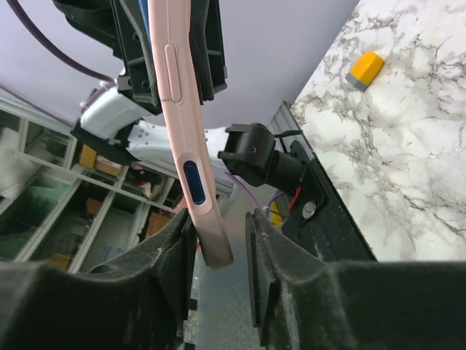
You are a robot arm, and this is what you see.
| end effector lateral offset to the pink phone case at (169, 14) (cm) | left by 1.5 |
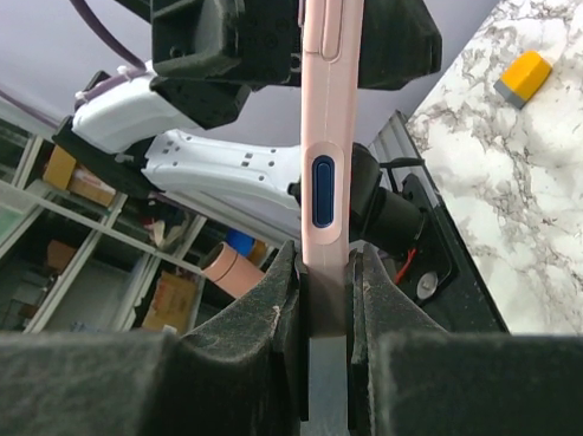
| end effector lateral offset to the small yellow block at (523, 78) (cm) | right by 17.4 |
